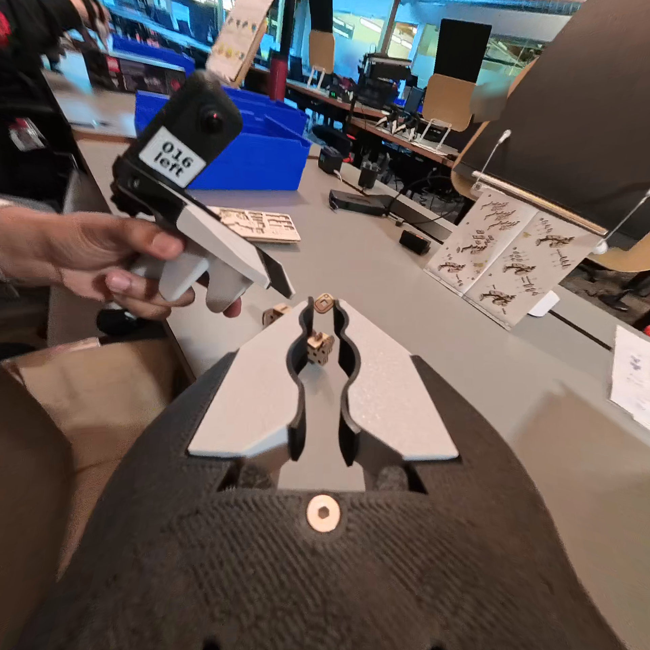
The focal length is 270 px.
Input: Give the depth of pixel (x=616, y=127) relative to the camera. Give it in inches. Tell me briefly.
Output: The depth of pixel (x=616, y=127) is 14.9 inches.
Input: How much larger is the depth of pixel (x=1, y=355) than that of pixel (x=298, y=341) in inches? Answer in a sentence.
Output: The depth of pixel (x=1, y=355) minus the depth of pixel (x=298, y=341) comes out to 30.3 inches.
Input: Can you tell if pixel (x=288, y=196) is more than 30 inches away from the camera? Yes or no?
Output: no
